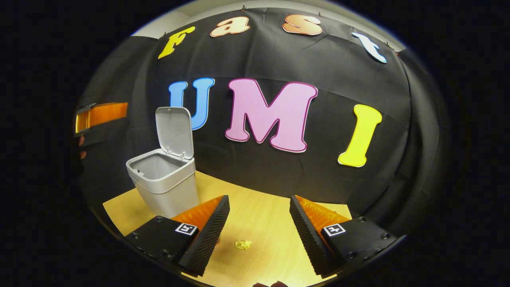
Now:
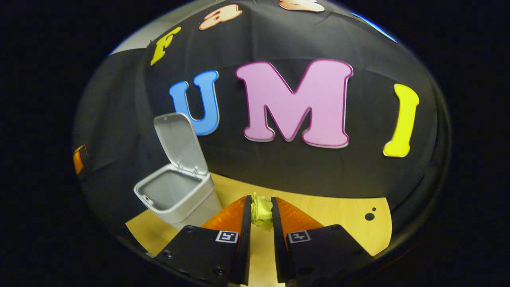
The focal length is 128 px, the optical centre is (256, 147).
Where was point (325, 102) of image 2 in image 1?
[291, 115]
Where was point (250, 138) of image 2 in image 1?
[229, 137]
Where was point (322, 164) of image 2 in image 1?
[284, 165]
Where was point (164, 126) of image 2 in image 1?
[164, 116]
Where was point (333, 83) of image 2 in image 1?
[299, 101]
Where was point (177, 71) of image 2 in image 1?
[180, 71]
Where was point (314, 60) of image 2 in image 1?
[289, 82]
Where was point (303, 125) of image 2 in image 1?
[272, 132]
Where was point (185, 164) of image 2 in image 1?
[174, 150]
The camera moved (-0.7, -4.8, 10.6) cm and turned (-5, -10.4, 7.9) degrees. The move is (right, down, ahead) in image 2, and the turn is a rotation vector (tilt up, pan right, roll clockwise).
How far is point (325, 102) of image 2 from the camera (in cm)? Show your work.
Same point in image 1: (291, 115)
Lens distortion: too large to triangulate
Estimated depth ≈ 29.4 cm
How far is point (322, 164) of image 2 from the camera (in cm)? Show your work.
Same point in image 1: (284, 165)
Lens distortion: too large to triangulate
Estimated depth ≈ 39.9 cm
